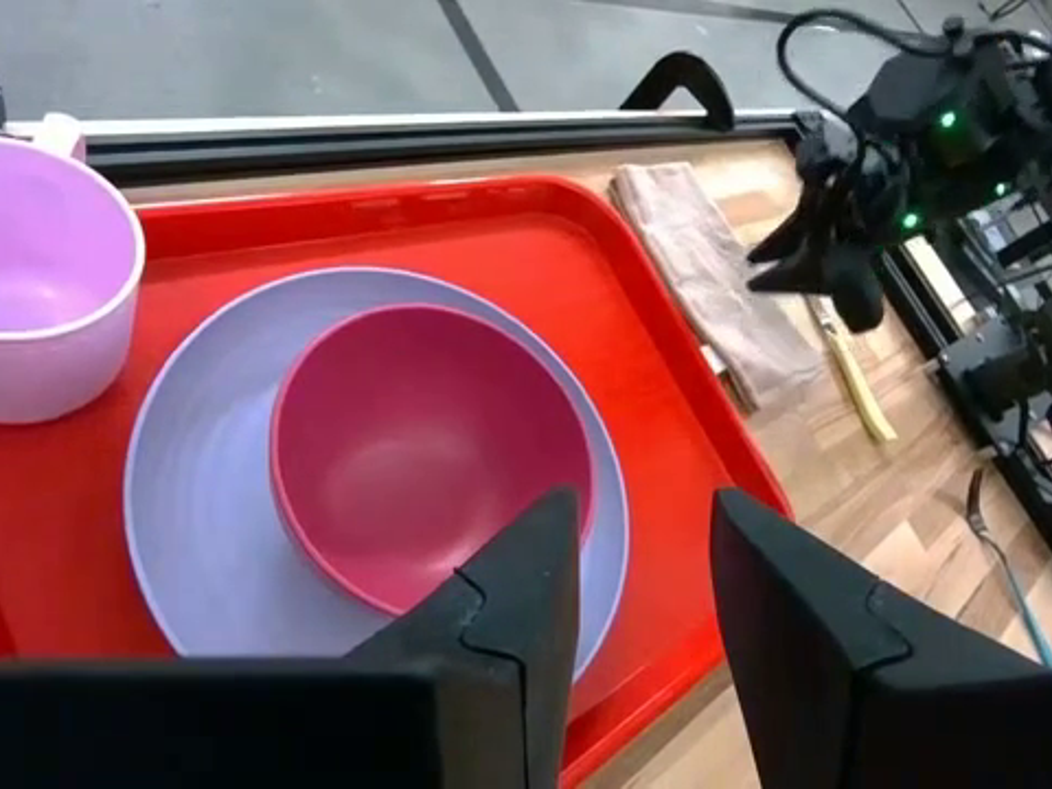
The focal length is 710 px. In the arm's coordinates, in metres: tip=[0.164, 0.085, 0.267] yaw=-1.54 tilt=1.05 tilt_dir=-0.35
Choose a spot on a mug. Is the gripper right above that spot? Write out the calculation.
Mug: pixel (12, 231)
Where the gripper would land: (270, 746)
Error right in the image ≈ -0.156 m
Error up in the image ≈ 0.176 m
Image right, in the arm's axes = (cos(yaw), sin(yaw)) = (cos(-1.54), sin(-1.54)) = (0.031, -1.000)
Image up, in the arm's axes = (-sin(yaw), cos(yaw)) = (1.000, 0.031)
Move = error right × image right + error up × image up = -0.156 × (0.031, -1.000) + 0.176 × (1.000, 0.031) = (0.171, 0.161) m
Goal = tip + move = (0.164, 0.085) + (0.171, 0.161) = (0.335, 0.246) m
Distance to move = √(0.171² + 0.161²) = 0.235 m
Lined up (within 0.02 m)? 0.235 ≥ 0.02, so no
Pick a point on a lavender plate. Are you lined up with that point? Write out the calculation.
Lavender plate: pixel (242, 601)
Where the gripper would land: (270, 746)
Error right in the image ≈ -0.027 m
Error up in the image ≈ 0.056 m
Image right, in the arm's axes = (cos(yaw), sin(yaw)) = (cos(-1.54), sin(-1.54)) = (0.031, -1.000)
Image up, in the arm's axes = (-sin(yaw), cos(yaw)) = (1.000, 0.031)
Move = error right × image right + error up × image up = -0.027 × (0.031, -1.000) + 0.056 × (1.000, 0.031) = (0.055, 0.029) m
Goal = tip + move = (0.164, 0.085) + (0.055, 0.029) = (0.219, 0.114) m
Distance to move = √(0.055² + 0.029²) = 0.062 m
Lined up (within 0.02 m)? 0.062 ≥ 0.02, so no
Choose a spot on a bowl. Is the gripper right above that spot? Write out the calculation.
Bowl: pixel (426, 435)
Where the gripper would land: (270, 746)
Error right in the image ≈ 0.035 m
Error up in the image ≈ 0.145 m
Image right, in the arm's axes = (cos(yaw), sin(yaw)) = (cos(-1.54), sin(-1.54)) = (0.031, -1.000)
Image up, in the arm's axes = (-sin(yaw), cos(yaw)) = (1.000, 0.031)
Move = error right × image right + error up × image up = 0.035 × (0.031, -1.000) + 0.145 × (1.000, 0.031) = (0.146, -0.031) m
Goal = tip + move = (0.164, 0.085) + (0.146, -0.031) = (0.310, 0.054) m
Distance to move = √(0.146² + (-0.031)²) = 0.149 m
Lined up (within 0.02 m)? 0.149 ≥ 0.02, so no
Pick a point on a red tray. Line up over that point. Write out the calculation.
Red tray: pixel (3, 494)
Where the gripper would land: (270, 746)
Error right in the image ≈ -0.126 m
Error up in the image ≈ 0.085 m
Image right, in the arm's axes = (cos(yaw), sin(yaw)) = (cos(-1.54), sin(-1.54)) = (0.031, -1.000)
Image up, in the arm's axes = (-sin(yaw), cos(yaw)) = (1.000, 0.031)
Move = error right × image right + error up × image up = -0.126 × (0.031, -1.000) + 0.085 × (1.000, 0.031) = (0.081, 0.129) m
Goal = tip + move = (0.164, 0.085) + (0.081, 0.129) = (0.245, 0.214) m
Distance to move = √(0.081² + 0.129²) = 0.152 m
Already lined up (within 0.02 m)? 0.152 ≥ 0.02, so no
